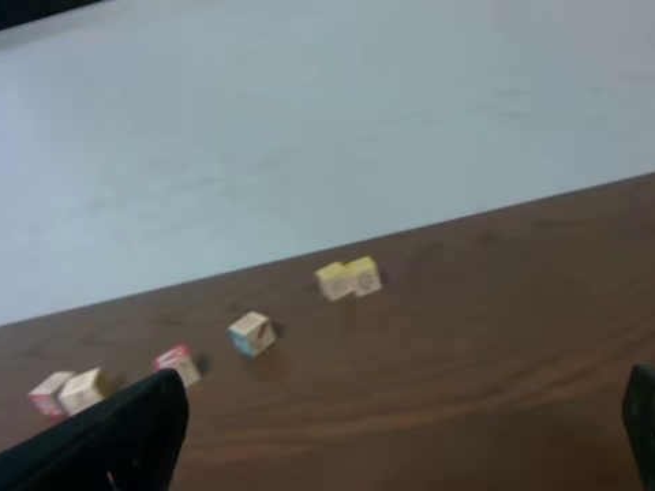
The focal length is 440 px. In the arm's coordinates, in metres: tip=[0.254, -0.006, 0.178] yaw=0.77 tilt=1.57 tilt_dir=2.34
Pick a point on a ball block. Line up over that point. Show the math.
Ball block: pixel (179, 352)
Where the gripper would land: below the image
Offset right in the image: about -0.258 m
Offset up in the image: about 0.273 m
Image right, in the arm's axes = (cos(yaw), sin(yaw)) = (cos(0.77), sin(0.77)) = (0.718, 0.696)
Image up, in the arm's axes = (-sin(yaw), cos(yaw)) = (-0.696, 0.718)
Move = offset right * image right + offset up * image up = -0.258 * (0.718, 0.696) + 0.273 * (-0.696, 0.718) = (-0.375, 0.016) m
New position = tip + move = (0.254, -0.006) + (-0.375, 0.016) = (-0.121, 0.010) m
Distance to move = sqrt((-0.375)^2 + 0.016^2) = 0.375 m
Lined up to begin with (within 0.02 m)? 0.375 >= 0.02, so no
